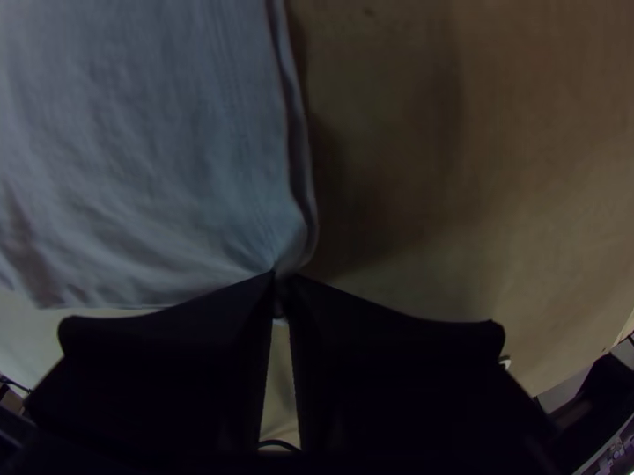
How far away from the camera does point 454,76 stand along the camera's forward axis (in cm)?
8.0

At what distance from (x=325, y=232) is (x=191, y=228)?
0.047 meters

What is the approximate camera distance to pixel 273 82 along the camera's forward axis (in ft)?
0.257

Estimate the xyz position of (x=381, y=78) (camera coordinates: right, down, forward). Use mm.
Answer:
(21, -47, 81)

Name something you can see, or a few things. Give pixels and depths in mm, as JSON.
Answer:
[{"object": "pale grey cloth t-shirt", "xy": [125, 159], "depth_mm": 88}, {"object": "light wooden counter", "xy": [477, 186], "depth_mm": 100}]

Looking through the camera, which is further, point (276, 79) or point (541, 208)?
point (541, 208)

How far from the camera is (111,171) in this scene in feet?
0.294

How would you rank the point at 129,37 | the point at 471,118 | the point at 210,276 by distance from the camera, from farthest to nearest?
the point at 210,276 → the point at 471,118 → the point at 129,37

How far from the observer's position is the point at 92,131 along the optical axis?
0.081 meters

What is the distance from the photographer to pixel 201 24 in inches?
2.66

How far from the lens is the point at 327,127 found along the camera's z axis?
0.289 ft

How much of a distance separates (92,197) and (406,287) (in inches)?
5.19

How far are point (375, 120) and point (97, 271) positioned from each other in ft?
0.411

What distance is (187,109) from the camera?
0.081 meters

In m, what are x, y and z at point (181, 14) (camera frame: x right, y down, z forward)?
(-0.039, -0.066, 0.065)

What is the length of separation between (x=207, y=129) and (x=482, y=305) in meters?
0.143

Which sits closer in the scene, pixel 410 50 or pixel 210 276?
pixel 410 50

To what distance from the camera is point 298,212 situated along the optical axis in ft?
0.325
